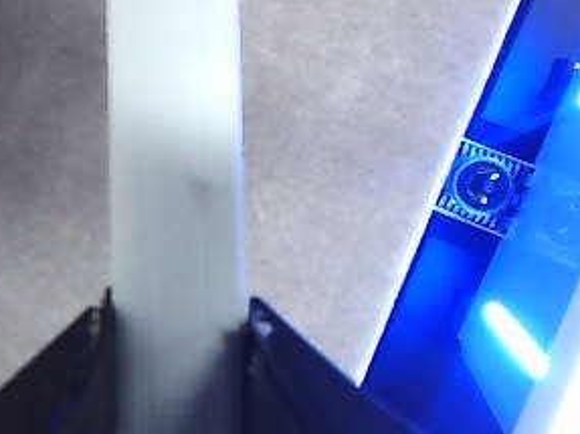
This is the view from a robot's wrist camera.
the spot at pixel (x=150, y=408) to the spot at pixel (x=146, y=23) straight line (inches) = 1.9
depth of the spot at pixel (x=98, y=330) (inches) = 4.7
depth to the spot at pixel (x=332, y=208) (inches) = 9.9
